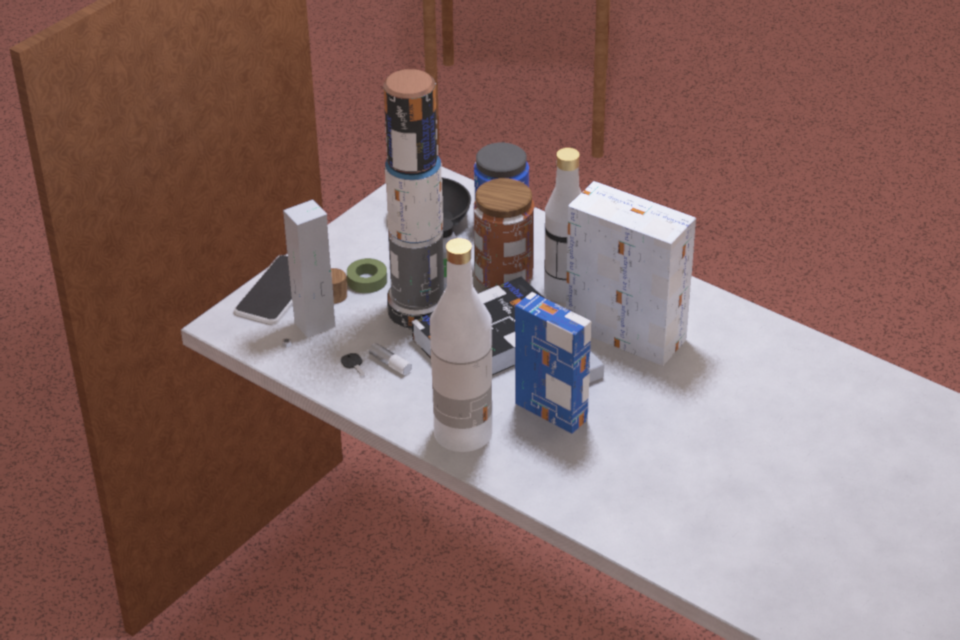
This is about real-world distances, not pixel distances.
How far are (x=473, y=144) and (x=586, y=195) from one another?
1904 mm

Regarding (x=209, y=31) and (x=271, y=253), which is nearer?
(x=209, y=31)

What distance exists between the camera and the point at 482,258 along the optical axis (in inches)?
102.69

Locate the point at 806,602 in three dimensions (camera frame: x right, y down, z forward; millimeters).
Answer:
(382, 330, 2176)

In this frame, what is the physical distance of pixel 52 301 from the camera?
12.807 feet

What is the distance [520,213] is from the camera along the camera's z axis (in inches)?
100.65

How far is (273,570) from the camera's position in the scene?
3303 millimetres

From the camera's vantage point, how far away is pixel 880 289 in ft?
12.803

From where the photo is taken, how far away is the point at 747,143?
14.208ft

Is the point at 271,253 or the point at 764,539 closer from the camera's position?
the point at 764,539

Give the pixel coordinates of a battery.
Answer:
(390, 359)

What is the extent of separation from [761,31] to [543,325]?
2584 mm

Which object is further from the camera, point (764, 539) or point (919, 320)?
point (919, 320)

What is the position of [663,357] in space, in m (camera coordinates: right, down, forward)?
(0.246, 0.050, 2.496)

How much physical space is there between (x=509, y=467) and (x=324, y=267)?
0.386m

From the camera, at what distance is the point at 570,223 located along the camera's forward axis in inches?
96.74

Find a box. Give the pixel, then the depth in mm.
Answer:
[310,268], 2493 mm

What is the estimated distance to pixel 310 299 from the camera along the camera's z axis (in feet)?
8.281

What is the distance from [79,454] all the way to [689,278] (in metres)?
1.522
